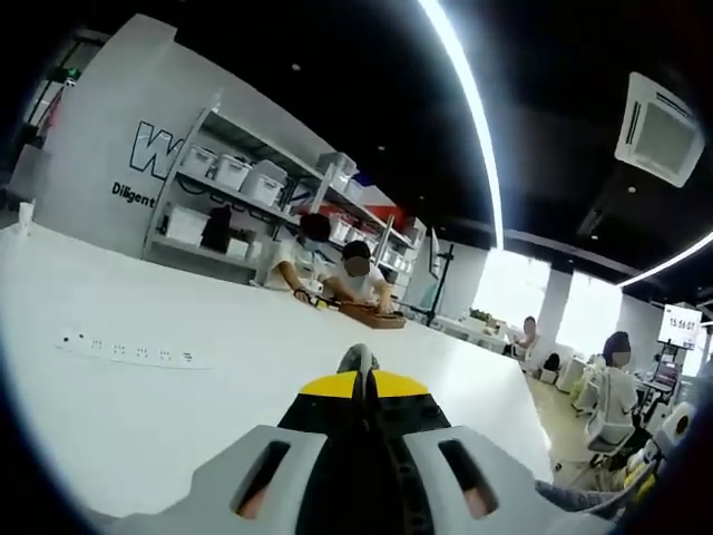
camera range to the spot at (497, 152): 234 centimetres
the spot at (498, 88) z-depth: 141 centimetres
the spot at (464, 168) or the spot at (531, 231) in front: the spot at (464, 168)
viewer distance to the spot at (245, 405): 25 centimetres
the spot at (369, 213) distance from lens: 321 centimetres
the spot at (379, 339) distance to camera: 91 centimetres
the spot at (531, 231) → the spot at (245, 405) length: 519 centimetres
